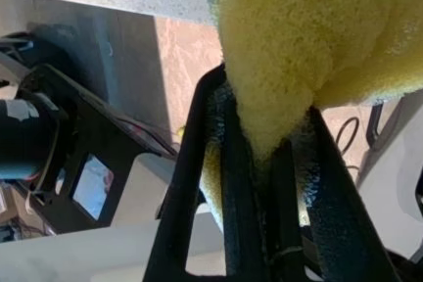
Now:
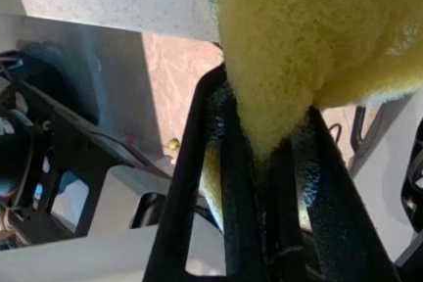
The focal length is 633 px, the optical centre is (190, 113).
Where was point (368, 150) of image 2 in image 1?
[384, 145]
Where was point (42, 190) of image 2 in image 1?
[65, 175]
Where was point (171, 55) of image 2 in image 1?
[184, 42]
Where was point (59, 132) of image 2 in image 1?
[83, 117]
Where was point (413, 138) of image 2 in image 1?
out of view
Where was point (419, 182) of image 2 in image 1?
out of view
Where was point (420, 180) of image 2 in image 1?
out of view
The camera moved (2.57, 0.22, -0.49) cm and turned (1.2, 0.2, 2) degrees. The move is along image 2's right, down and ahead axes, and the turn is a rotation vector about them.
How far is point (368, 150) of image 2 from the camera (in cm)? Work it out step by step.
In image 1: (384, 145)
Lens distortion: small
Corrected for the turn = (384, 145) rotated by (-1.2, -0.2, -2) degrees = (383, 152)
Disparity in x = 383 − 368 = 15 px
Pixels from centre = 383 − 190 = 193 px
Depth = (focal length × move right − pixels from centre × move ahead) ÷ disparity = (633 × 2.57 − 193 × (-0.49)) ÷ 15 = (1626.81 − (-94.57)) ÷ 15 = 1721.38 ÷ 15 = 114.8 cm
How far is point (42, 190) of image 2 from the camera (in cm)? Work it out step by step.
In image 1: (65, 175)
Lens distortion: small
Corrected for the turn = (65, 175) rotated by (-1.2, -0.2, -2) degrees = (65, 193)
Disparity in x = 65 − 42 = 23 px
Pixels from centre = 65 − 190 = -125 px
Depth = (focal length × move right − pixels from centre × move ahead) ÷ disparity = (633 × 2.57 − (-125) × (-0.49)) ÷ 23 = (1626.81 − 61.25) ÷ 23 = 1565.56 ÷ 23 = 68.1 cm
